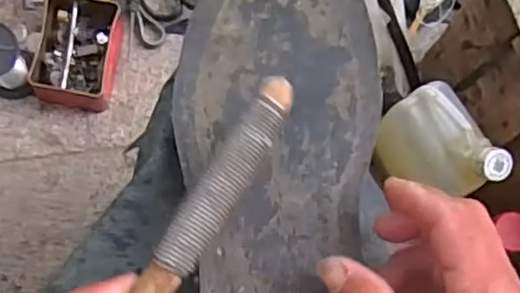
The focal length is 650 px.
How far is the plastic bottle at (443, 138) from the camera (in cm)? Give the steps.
Edge pixels: (372, 158), (513, 158)
Real span: about 14.1 cm
Apparent span = 513 - 372 = 141 px
Depth = focal length * real span / apparent span = 650 * 14.1 / 141 = 65.0 cm
